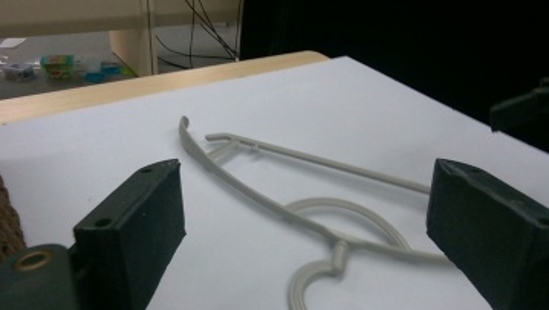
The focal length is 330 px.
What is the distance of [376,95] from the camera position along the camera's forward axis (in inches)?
22.54

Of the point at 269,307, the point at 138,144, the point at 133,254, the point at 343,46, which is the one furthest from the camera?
the point at 343,46

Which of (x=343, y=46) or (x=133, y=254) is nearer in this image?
(x=133, y=254)

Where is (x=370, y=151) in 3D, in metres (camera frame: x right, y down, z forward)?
(0.126, -0.004, 0.431)

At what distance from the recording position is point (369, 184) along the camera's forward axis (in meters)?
0.378

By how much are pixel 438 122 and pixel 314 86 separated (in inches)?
8.22

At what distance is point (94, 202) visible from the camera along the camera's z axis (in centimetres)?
29.8

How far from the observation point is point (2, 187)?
263mm

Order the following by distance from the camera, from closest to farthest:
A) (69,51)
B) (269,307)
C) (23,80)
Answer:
(269,307)
(23,80)
(69,51)

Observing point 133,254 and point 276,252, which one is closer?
point 133,254

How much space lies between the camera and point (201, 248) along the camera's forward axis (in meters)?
0.277

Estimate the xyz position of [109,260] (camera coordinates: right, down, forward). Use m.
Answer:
(-0.033, 0.021, 0.067)

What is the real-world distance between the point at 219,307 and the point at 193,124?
0.797ft

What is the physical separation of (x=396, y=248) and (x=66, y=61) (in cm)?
190.8

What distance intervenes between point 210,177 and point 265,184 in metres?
0.058

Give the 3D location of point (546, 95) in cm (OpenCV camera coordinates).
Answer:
(22.9, -5.0, 27.3)

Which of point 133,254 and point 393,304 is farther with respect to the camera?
point 393,304

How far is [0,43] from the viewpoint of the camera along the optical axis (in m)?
1.926

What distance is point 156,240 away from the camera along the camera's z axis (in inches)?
3.23

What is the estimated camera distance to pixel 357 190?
0.366 m

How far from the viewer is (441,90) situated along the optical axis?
39.14 inches

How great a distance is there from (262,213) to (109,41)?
213.4cm

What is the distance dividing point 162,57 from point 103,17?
598 mm
